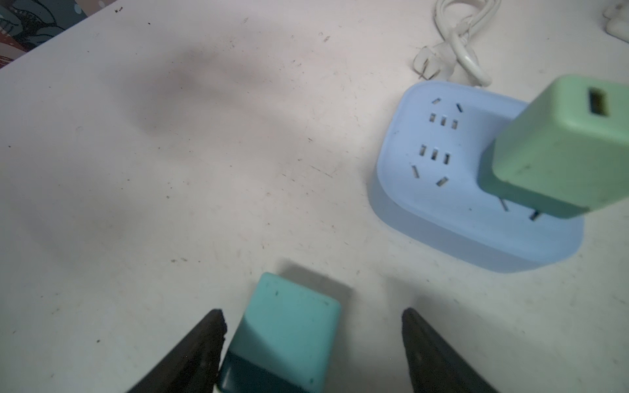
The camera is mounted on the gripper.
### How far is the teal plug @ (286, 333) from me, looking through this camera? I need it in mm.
83

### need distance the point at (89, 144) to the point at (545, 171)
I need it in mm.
288

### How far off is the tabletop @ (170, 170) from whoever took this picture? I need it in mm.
162

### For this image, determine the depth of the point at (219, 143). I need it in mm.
172

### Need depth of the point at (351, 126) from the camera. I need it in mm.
172

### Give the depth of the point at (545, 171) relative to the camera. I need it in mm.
85

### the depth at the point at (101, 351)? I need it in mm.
115

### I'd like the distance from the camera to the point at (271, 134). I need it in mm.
173

